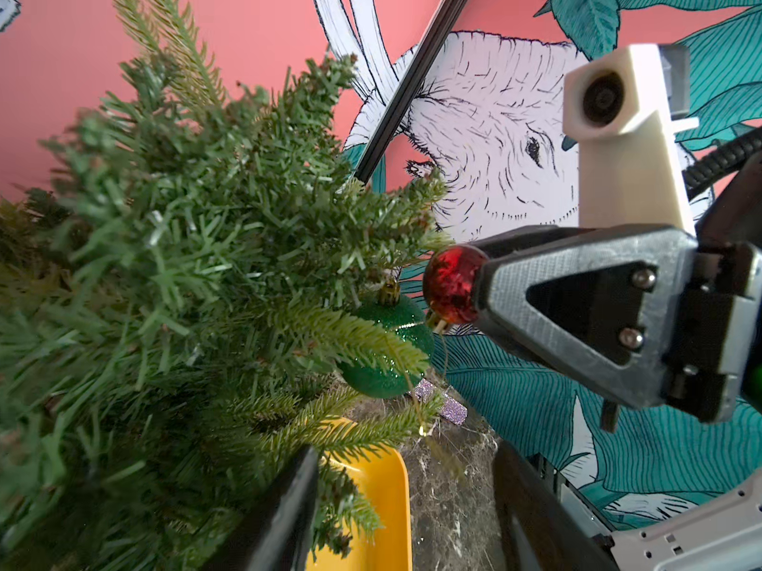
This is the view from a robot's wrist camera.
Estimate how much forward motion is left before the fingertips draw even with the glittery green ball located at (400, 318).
7.8 cm.

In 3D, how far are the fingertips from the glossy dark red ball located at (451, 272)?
5.7 cm.

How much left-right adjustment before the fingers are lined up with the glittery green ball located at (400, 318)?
Left 0.2 cm.

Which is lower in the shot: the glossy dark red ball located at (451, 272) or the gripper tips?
The gripper tips.

